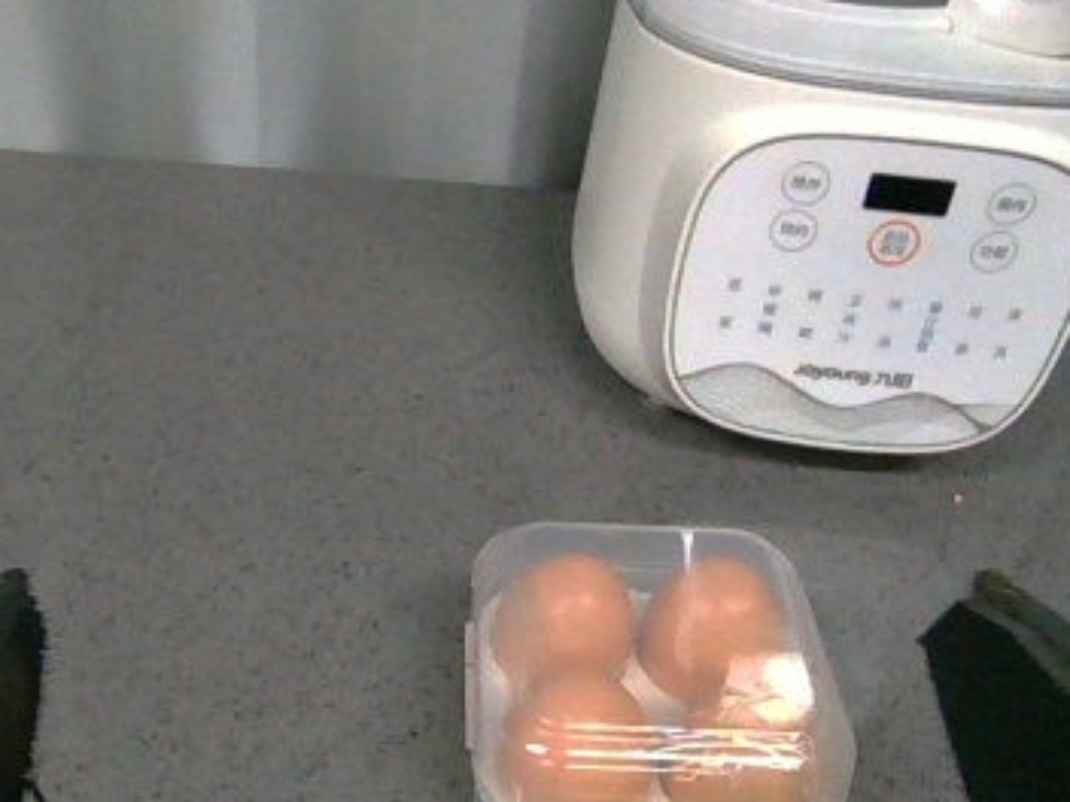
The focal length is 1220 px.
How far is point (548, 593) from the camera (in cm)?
35.5
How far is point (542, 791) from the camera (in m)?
0.312
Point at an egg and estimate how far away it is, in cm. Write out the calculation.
Position in the image: (579, 739)
Opposite edges: (502, 735), (652, 760)
Span in the image = sqrt((652 - 502)^2 + (760 - 735)^2) = 152 px
Real span ≈ 3.9 cm
Depth = focal length * real span / span in the image = 1220 * 3.9 / 152 = 31.3 cm
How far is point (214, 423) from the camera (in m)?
0.518
